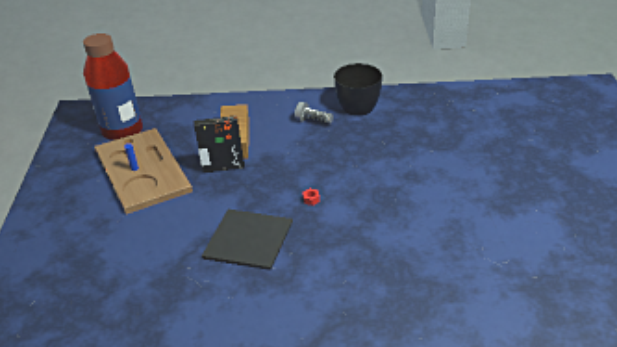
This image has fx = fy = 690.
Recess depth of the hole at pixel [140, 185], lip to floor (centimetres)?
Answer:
0.4 cm
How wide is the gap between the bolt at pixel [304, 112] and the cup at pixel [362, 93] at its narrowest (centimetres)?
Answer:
2.2 cm
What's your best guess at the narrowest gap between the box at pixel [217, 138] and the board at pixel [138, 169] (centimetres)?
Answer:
2.1 cm
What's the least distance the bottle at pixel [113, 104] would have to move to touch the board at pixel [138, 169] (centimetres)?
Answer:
0.8 cm
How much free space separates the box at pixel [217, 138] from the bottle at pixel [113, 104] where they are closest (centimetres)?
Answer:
11.2 cm
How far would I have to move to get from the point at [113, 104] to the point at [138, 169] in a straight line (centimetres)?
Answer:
8.6 cm
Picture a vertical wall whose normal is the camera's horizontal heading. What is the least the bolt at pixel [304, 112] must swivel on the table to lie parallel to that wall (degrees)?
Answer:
27°
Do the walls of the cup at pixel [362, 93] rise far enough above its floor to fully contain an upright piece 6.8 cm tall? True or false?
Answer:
False
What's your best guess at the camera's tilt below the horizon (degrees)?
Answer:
38°
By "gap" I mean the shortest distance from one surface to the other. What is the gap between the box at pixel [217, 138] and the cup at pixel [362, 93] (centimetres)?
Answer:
14.2 cm
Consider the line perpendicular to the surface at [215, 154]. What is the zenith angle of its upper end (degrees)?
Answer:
90°
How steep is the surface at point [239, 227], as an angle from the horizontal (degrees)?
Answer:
0°
